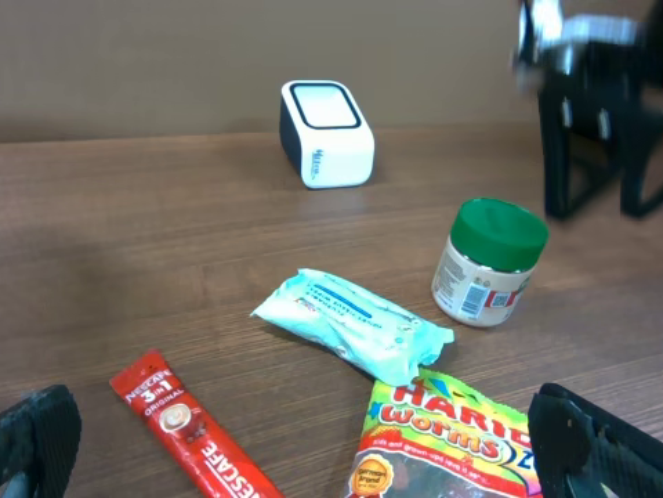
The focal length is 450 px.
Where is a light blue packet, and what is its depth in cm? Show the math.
Pixel: (328, 310)
Edges: (277, 290), (431, 362)
Span in the image = sqrt((431 - 277)^2 + (362 - 290)^2) = 170 px
Real span: about 12.0 cm
Distance from the camera = focal length * real span / span in the image = 450 * 12.0 / 170 = 31.8 cm
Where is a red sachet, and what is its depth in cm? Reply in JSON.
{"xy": [212, 457], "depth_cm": 24.2}
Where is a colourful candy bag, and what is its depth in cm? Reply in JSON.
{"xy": [444, 448], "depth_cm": 24.0}
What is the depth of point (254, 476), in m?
0.236
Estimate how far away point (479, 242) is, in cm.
31.2
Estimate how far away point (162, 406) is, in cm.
26.5
